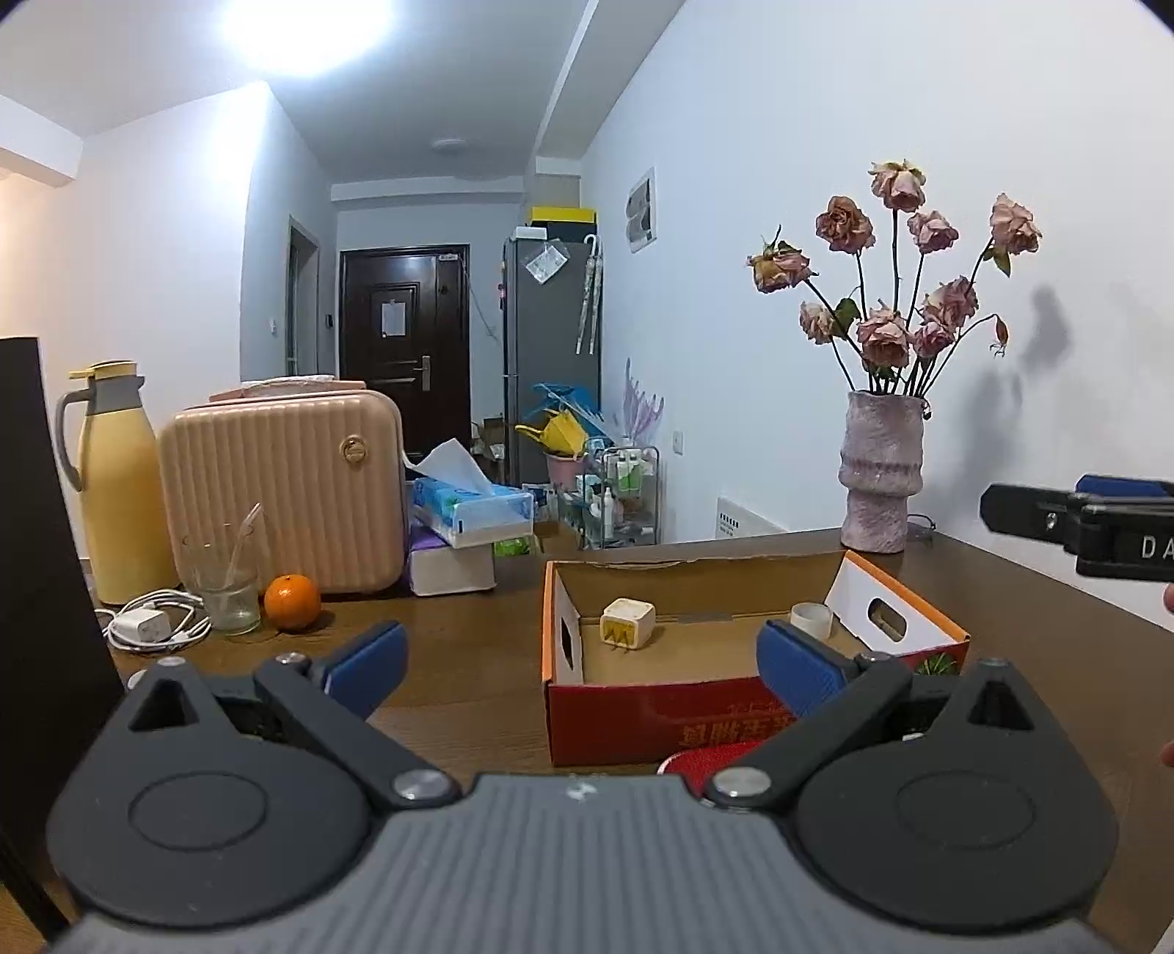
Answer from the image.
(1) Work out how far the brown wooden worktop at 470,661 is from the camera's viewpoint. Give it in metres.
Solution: 0.480
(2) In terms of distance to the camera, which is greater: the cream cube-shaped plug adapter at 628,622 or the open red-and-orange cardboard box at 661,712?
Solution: cream cube-shaped plug adapter
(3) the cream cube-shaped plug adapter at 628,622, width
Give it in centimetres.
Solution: 5.3
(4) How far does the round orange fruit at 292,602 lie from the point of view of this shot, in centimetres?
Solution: 50.1
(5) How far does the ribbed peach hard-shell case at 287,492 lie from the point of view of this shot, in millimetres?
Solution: 547
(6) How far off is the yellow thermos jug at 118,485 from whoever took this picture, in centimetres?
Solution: 49.5
